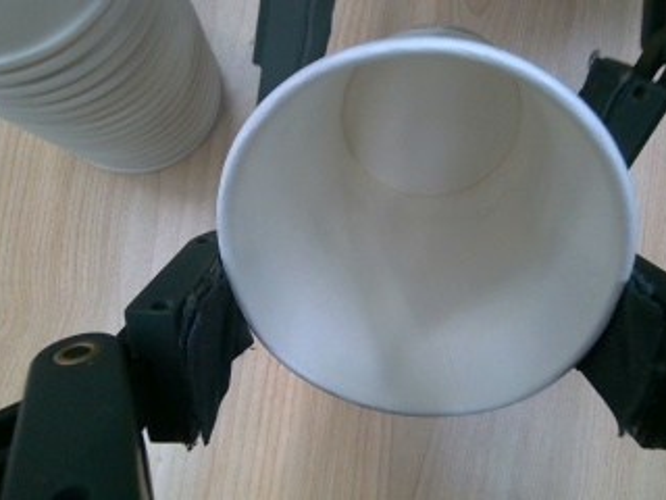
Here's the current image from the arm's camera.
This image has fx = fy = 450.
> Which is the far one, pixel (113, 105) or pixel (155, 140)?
pixel (155, 140)
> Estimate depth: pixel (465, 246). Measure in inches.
4.1 inches
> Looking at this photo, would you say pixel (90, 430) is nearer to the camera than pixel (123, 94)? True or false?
true
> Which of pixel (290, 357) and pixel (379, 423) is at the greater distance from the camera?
pixel (379, 423)
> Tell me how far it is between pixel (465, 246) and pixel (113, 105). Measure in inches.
4.1 inches
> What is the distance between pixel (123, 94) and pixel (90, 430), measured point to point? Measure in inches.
4.2 inches
